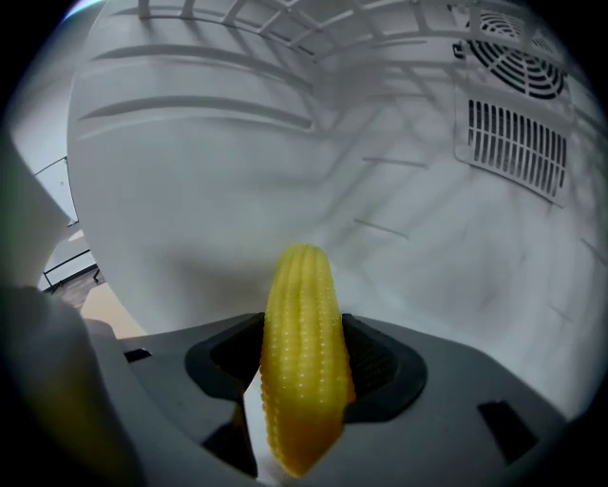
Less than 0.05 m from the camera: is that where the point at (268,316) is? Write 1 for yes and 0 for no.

0

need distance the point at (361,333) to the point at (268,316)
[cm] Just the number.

6.0

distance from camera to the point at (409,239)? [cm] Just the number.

9.6

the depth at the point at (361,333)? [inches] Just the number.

2.7

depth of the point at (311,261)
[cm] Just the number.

11.3

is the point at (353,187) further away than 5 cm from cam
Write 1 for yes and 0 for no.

1

